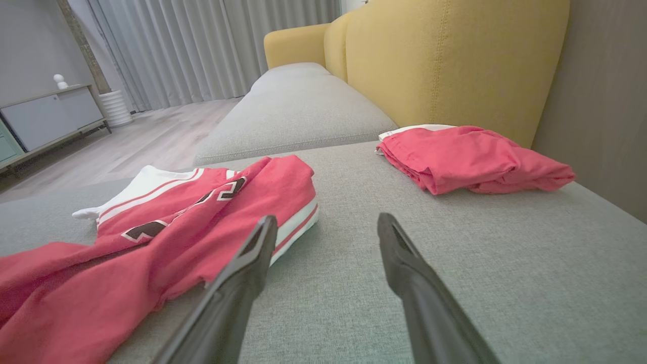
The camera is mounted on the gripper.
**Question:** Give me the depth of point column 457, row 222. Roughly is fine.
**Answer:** ~238 mm

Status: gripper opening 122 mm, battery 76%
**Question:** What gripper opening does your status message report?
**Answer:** The reported gripper opening is 122 mm.

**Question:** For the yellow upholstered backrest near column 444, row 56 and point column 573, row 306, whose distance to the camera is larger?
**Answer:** The yellow upholstered backrest near column 444, row 56

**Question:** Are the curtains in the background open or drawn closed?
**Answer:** Drawn closed

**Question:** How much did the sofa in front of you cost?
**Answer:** Can't tell from the photo

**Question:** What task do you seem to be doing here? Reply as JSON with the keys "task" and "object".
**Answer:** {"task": "picking up or folding clothes on a sofa", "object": "red and white garments"}

